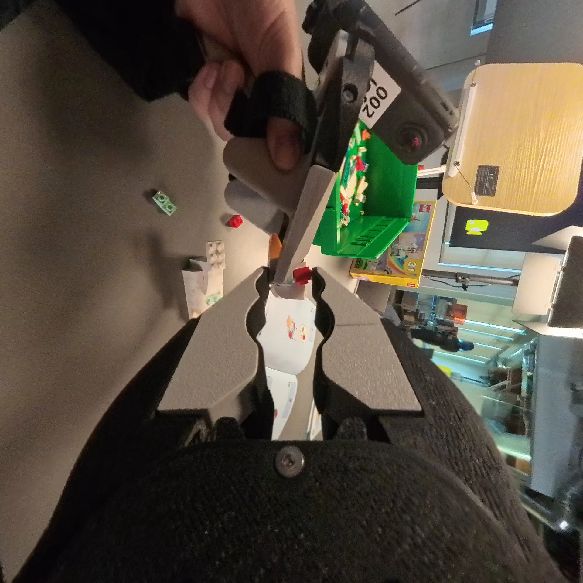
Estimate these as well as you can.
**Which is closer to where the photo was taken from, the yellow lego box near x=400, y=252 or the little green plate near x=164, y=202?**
That's the little green plate.

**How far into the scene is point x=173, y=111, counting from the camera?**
That's 17.8 centimetres.

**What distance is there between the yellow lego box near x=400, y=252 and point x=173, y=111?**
approx 47.1 centimetres

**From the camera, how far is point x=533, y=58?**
About 104.0 centimetres.

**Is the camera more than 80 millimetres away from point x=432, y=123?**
yes

